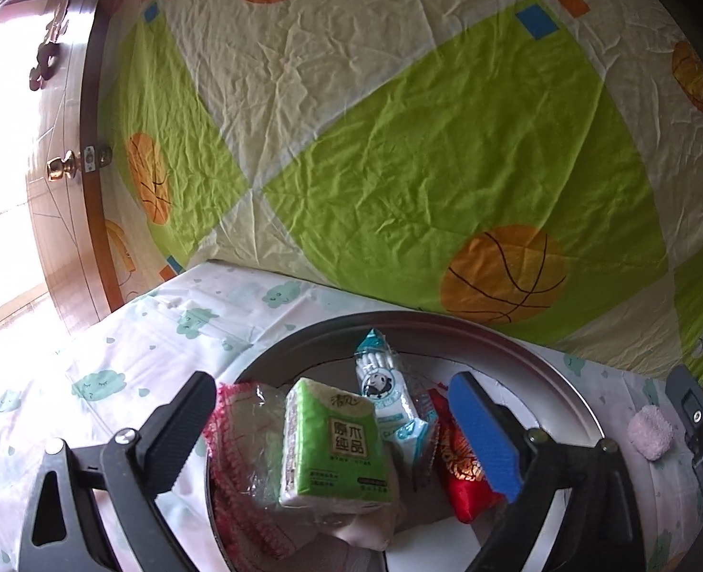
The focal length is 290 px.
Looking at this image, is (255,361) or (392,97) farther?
(392,97)

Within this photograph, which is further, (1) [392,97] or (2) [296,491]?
(1) [392,97]

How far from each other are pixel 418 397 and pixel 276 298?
25.4cm

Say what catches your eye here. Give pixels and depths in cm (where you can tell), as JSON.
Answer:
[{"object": "red pouch", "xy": [463, 467], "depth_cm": 14.3}, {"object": "cloud-print cloth", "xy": [116, 362], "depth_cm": 22.8}, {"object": "pink-edged plastic bag", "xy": [240, 449], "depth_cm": 12.7}, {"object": "round metal tray", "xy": [569, 391], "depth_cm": 17.7}, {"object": "brass knob", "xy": [60, 169]}, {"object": "cotton swab packet", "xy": [384, 396], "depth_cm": 18.8}]

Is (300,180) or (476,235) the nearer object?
(476,235)

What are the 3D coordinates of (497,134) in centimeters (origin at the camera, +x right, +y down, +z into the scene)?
(14.2, -14.5, 22.7)

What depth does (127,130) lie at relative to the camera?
354mm

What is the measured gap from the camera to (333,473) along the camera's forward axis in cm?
11.0

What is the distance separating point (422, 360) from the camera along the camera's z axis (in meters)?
0.277

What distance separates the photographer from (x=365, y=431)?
14.0 cm

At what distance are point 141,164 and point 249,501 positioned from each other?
1.722 feet

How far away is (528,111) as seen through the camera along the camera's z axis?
0.204 metres

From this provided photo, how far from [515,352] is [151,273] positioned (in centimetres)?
69.7

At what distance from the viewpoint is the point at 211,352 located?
0.892ft

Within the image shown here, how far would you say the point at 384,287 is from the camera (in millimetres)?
357

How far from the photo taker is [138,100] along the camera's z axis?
0.322m

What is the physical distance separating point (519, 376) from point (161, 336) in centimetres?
37.8

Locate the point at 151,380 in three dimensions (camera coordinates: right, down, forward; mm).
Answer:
(-192, 91, 223)
